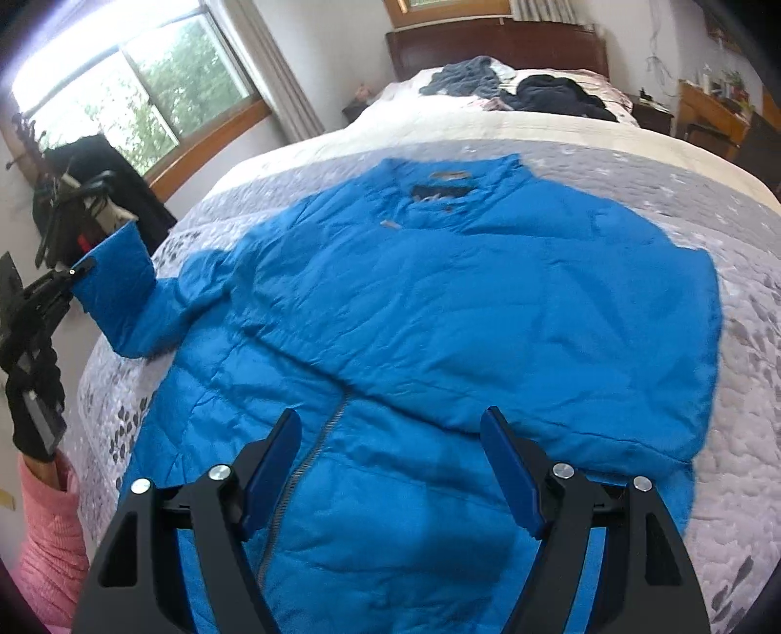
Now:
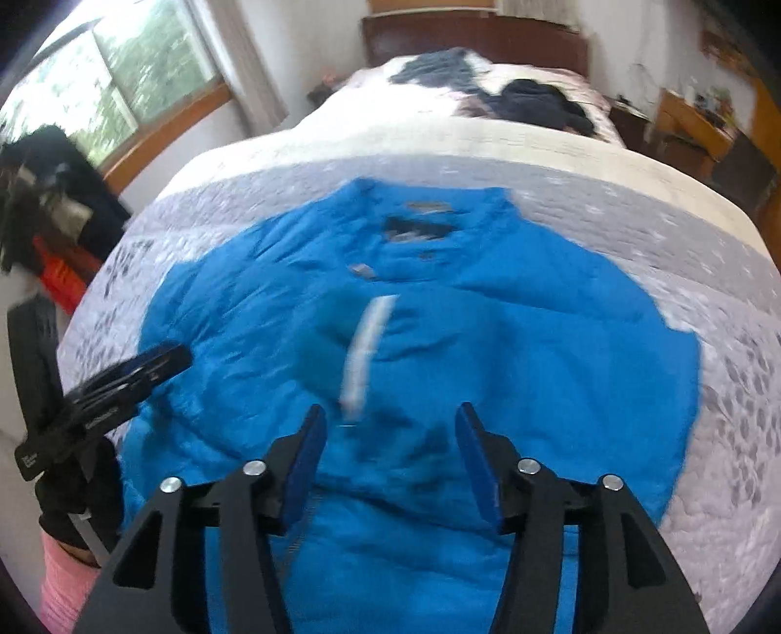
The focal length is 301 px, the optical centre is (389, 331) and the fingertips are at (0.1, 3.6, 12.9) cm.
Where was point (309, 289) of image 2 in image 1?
[343, 239]
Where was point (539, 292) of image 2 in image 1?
[549, 226]
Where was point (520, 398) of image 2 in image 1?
[537, 307]
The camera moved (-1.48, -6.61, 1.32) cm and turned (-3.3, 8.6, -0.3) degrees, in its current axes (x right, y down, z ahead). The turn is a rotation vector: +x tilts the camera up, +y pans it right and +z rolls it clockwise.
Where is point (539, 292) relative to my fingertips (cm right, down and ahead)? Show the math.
In image 1: (549, 226)
Lens distortion: too large to triangulate
Estimated depth: about 20.4 cm
Right of the camera: about 11.2 cm
Down from the camera: about -2.9 cm
From the fingertips = (right, down, depth) - fingertips = (11.2, -2.9, 20.4) - (0.1, 3.6, 12.9) = (11.1, -6.5, 7.5) cm
Is that point where the fingertips would close? no
